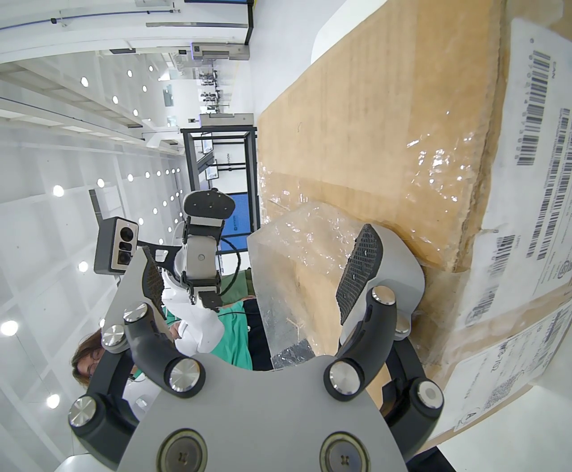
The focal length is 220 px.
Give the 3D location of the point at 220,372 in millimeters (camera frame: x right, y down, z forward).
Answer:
(-15, 39, 59)

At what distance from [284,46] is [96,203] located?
4.086m

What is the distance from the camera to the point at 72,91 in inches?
130.54

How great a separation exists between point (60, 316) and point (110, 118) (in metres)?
3.812

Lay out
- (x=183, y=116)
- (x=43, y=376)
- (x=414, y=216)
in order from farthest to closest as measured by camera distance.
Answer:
(x=183, y=116)
(x=43, y=376)
(x=414, y=216)

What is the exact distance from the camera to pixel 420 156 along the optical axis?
0.252 feet

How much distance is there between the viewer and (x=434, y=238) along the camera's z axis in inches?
3.03

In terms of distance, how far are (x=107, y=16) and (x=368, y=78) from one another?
189.51 inches

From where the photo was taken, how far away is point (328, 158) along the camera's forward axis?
133mm

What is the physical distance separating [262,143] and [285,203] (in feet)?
0.351

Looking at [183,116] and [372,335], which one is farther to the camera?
[183,116]

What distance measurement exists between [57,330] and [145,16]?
4881mm

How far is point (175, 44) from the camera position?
11.351 feet

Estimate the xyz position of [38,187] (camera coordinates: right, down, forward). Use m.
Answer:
(-3.422, -0.659, 2.965)

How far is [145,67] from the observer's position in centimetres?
450.2

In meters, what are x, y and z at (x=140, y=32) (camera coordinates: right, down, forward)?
(-2.027, -3.044, 3.042)

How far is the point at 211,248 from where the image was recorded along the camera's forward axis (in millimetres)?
286

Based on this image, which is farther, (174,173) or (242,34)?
(174,173)

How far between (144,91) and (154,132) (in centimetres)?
89.8

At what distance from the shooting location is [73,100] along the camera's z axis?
11.430 ft

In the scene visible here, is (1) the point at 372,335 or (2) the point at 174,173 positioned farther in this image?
(2) the point at 174,173

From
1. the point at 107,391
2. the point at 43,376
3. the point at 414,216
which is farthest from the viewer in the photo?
the point at 43,376

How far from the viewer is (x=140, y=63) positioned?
14.571ft
